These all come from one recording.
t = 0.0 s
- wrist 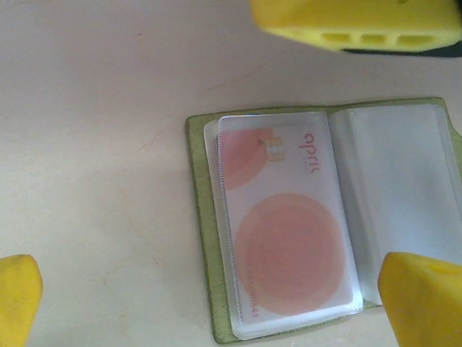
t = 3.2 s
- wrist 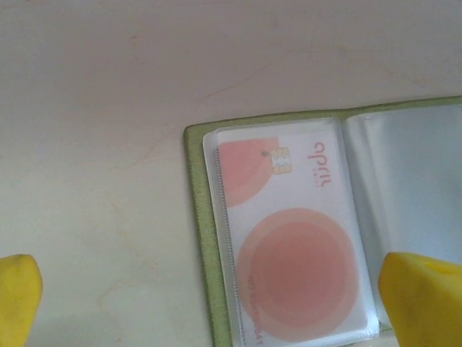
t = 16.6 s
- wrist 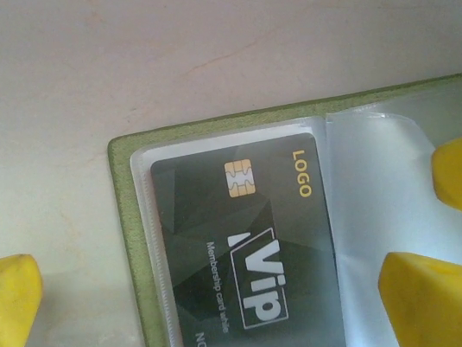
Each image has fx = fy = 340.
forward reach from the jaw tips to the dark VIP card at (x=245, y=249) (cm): 1.7
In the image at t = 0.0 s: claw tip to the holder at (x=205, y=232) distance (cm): 6.3
